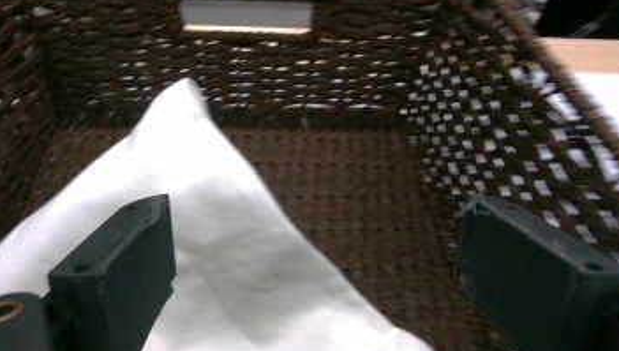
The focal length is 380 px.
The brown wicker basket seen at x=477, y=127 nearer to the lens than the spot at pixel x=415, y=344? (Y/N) N
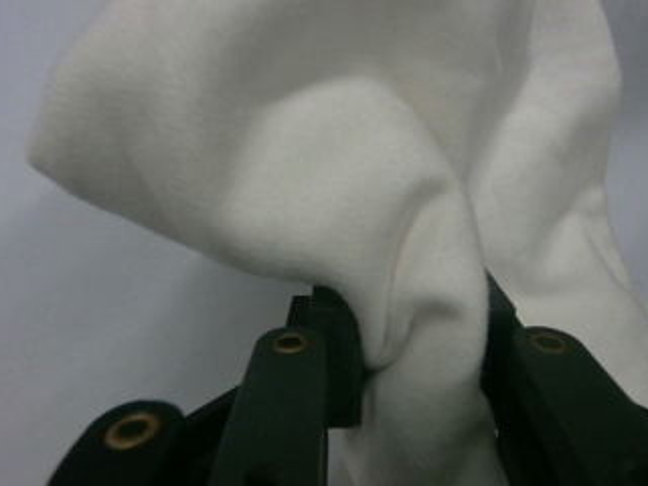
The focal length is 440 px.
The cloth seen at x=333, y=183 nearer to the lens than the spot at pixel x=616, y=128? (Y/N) Y
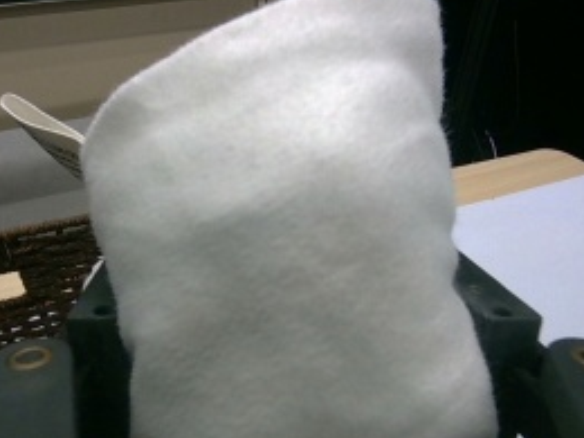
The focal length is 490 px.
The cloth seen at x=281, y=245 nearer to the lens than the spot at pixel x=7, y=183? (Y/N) Y
